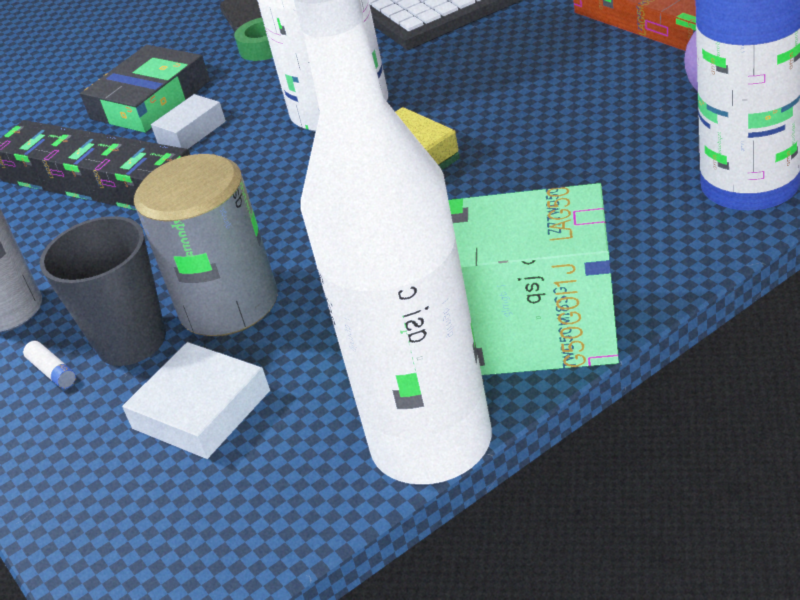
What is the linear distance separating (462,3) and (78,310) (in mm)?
516

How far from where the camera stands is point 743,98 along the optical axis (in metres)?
0.81

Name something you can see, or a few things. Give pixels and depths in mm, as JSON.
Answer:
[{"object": "bottle", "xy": [389, 263], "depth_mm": 617}, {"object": "battery", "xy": [49, 364], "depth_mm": 851}]

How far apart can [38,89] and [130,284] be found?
476mm

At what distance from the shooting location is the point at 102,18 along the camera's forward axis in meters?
1.31

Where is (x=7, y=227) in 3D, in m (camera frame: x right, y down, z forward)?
(-0.284, -0.052, 0.884)

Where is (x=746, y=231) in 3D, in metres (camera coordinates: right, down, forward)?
(0.240, -0.047, 0.847)

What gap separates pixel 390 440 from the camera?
706mm

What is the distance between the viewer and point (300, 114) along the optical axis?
1.04 m

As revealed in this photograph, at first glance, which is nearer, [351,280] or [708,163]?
[351,280]

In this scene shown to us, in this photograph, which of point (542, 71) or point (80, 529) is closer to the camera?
point (80, 529)

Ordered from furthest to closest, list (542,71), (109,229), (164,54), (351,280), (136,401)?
(164,54), (542,71), (109,229), (136,401), (351,280)

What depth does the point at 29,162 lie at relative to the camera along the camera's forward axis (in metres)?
1.04

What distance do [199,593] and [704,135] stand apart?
1.507 feet

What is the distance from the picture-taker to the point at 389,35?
1154 millimetres

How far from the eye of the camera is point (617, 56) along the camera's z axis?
1058 millimetres

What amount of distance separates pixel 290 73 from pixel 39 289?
26.9 centimetres

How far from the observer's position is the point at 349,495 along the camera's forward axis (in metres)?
0.73
